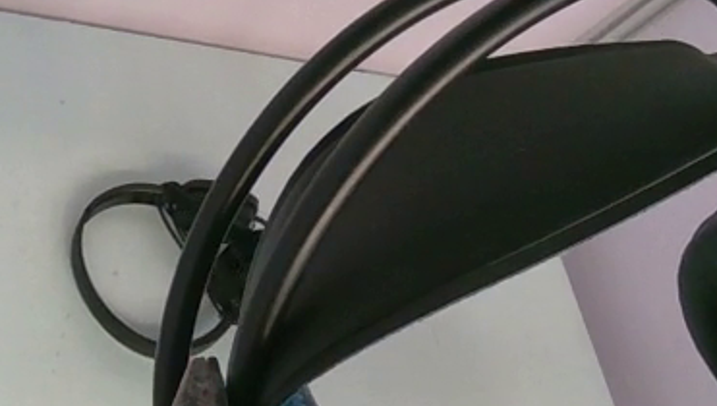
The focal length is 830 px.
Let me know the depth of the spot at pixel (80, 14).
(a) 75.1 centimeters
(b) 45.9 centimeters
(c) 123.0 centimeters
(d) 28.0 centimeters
(a)
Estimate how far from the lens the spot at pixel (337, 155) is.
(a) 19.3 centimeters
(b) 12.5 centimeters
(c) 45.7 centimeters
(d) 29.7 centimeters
(b)
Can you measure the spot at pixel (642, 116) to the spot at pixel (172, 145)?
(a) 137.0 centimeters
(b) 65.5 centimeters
(b)
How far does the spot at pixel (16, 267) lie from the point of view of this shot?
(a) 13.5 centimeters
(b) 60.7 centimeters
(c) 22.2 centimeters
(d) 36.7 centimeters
(b)
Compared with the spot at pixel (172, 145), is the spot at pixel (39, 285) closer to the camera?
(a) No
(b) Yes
(b)
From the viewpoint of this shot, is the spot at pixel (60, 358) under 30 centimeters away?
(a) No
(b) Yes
(a)
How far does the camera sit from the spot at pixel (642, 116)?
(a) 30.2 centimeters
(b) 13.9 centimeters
(b)
